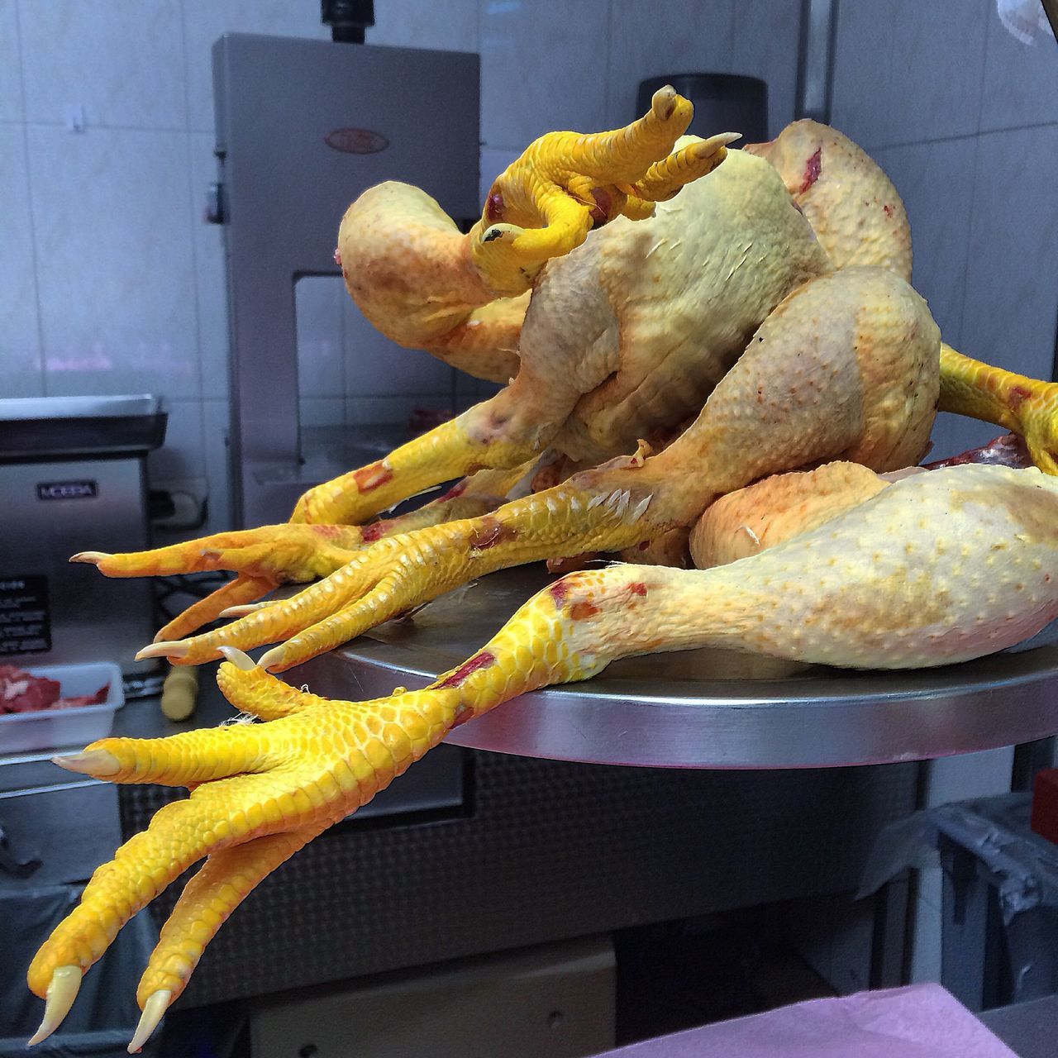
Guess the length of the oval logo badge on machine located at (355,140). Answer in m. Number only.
0.06
